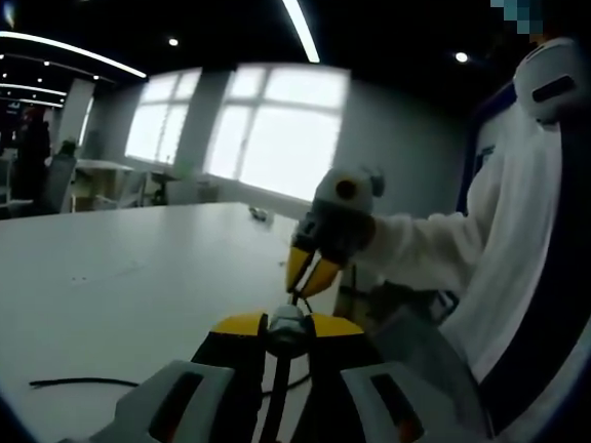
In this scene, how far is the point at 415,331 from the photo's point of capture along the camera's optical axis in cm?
24.7

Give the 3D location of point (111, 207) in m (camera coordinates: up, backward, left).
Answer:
(0.113, -1.441, 1.658)

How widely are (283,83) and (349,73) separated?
0.852 meters

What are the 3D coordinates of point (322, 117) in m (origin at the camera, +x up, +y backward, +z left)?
(1.227, -2.352, -0.332)

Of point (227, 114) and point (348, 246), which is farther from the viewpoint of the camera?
point (227, 114)

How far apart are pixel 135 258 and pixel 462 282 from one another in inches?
34.02

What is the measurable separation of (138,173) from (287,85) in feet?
6.834

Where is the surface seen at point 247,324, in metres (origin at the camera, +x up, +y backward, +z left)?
(-0.049, -0.092, 0.022)

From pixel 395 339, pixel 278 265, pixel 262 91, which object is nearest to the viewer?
pixel 395 339

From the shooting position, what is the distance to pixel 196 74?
2.648 metres

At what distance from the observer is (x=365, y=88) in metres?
2.125

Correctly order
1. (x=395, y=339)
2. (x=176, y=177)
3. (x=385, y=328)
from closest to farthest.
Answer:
(x=395, y=339) → (x=385, y=328) → (x=176, y=177)

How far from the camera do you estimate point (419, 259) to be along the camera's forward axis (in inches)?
12.83

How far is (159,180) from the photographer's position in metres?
2.669

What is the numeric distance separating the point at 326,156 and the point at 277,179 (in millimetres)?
657

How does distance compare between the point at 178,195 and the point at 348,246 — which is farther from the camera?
the point at 178,195

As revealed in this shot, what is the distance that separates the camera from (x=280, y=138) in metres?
2.515

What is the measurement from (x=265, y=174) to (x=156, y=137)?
221.5cm

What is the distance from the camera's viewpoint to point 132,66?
2334 mm

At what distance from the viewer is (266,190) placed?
265.1cm

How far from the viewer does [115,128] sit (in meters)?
3.235

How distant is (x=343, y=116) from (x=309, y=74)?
2.457 feet

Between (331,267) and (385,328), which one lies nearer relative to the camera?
(331,267)
